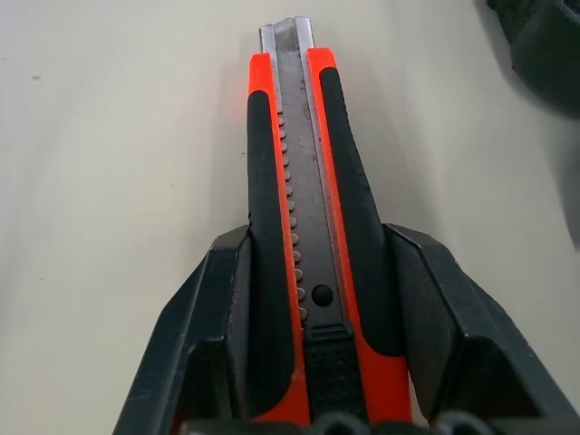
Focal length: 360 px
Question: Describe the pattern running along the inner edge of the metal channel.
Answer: A row of small rounded bumps

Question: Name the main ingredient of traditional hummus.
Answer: Chickpeas

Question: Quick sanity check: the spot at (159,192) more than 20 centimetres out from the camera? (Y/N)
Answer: N

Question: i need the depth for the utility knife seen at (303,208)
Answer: From the viewpoint of this photo, the utility knife seen at (303,208) is 10 centimetres away.

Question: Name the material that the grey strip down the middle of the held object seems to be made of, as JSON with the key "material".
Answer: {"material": "metal"}

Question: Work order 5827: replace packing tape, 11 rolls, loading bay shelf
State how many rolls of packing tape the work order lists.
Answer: The work order lists 11 rolls of packing tape.

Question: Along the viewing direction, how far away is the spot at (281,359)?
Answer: The spot at (281,359) lies at roughly 8 centimetres from the camera.

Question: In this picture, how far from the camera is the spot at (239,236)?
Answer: The distance between the camera and the spot at (239,236) comes out to 9 centimetres.

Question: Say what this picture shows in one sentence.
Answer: A red-orange and black utility knife is held between two dark gripper fingers above a pale surface.

